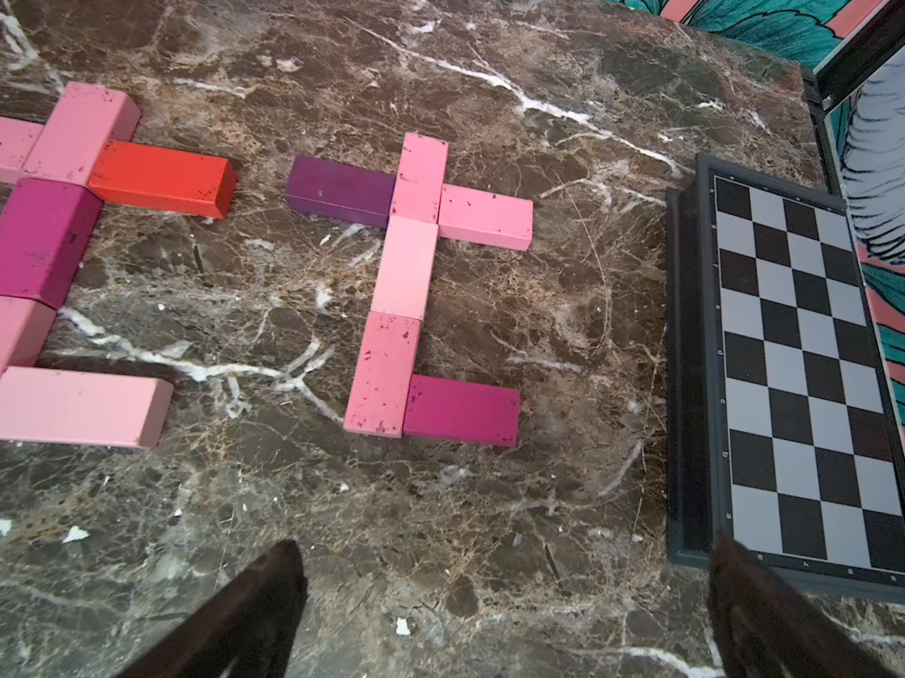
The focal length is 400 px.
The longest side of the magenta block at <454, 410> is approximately 6.0 cm.
